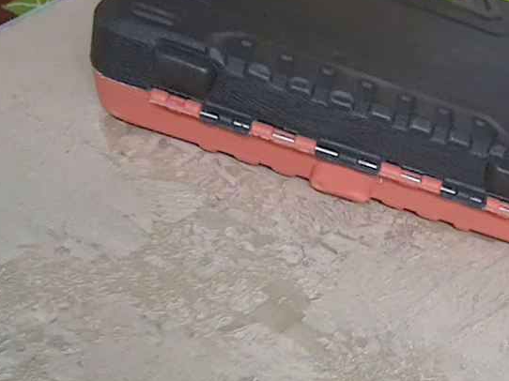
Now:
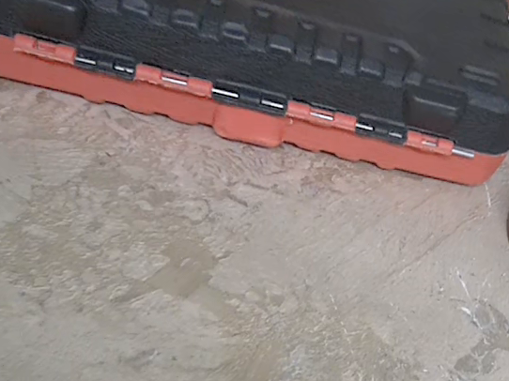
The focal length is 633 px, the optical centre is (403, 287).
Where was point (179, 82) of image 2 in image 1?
[287, 139]
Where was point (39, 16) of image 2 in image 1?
[176, 75]
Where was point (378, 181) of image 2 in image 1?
[454, 240]
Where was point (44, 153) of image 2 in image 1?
[164, 193]
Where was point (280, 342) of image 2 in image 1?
out of view
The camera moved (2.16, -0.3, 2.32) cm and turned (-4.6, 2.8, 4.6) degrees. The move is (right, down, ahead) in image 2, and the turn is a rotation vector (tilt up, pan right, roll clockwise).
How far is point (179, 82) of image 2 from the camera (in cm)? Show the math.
In image 1: (287, 139)
Lens distortion: small, but non-square pixels can throw off triangulation
Depth by eye ≈ 28.7 cm
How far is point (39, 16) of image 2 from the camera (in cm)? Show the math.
In image 1: (176, 75)
Lens distortion: small, but non-square pixels can throw off triangulation
Depth by eye ≈ 26.6 cm
